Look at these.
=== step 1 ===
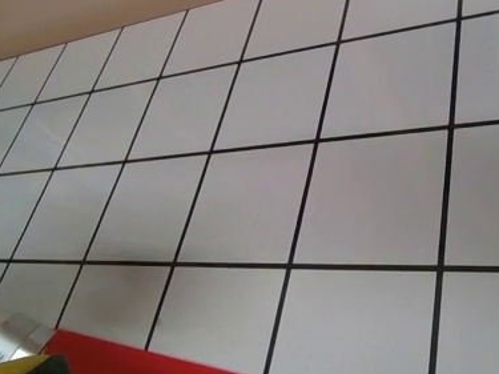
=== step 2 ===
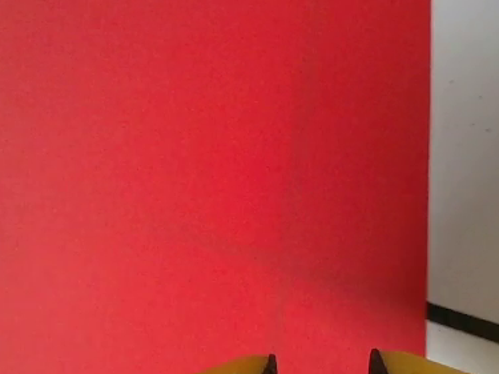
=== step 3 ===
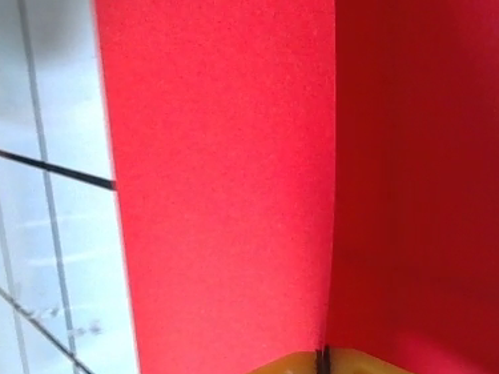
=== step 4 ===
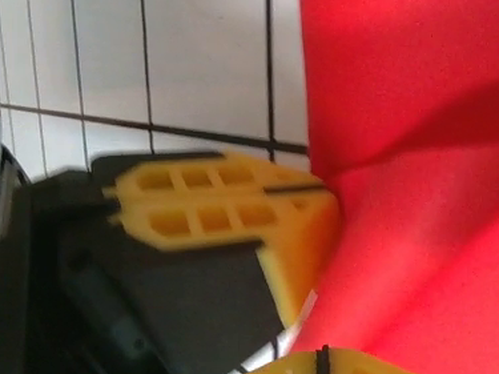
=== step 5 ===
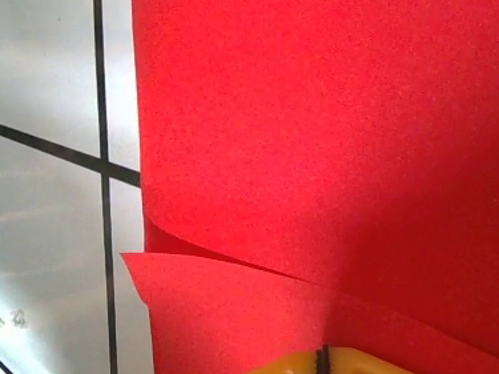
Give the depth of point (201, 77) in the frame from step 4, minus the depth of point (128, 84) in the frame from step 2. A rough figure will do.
6 cm
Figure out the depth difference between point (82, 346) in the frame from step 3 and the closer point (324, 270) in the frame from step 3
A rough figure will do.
15 cm
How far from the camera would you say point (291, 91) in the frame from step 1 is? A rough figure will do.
43 cm
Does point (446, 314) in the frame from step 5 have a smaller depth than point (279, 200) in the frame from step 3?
Yep
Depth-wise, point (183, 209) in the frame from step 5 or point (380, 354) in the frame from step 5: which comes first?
Point (380, 354) in the frame from step 5
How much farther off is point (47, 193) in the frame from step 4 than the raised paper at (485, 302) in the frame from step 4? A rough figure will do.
2 cm
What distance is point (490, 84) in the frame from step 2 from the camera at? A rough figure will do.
9 cm
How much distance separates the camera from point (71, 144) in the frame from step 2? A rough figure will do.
18 cm
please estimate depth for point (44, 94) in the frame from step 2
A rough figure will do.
19 cm
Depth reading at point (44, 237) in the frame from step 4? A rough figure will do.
14 cm
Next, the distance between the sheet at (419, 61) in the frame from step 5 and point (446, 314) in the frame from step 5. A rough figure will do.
4 cm
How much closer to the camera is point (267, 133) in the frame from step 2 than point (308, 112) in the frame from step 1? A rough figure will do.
28 cm
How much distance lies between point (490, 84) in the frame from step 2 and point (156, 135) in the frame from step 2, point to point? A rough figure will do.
9 cm
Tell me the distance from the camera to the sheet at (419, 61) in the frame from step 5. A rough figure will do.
7 cm
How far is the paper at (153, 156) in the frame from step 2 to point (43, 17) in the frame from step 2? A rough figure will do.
7 cm
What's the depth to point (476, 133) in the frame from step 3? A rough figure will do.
8 cm
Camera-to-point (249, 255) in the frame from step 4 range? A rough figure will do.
13 cm
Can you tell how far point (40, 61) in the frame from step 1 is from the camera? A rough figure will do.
71 cm
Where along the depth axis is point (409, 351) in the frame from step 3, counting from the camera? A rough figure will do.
10 cm
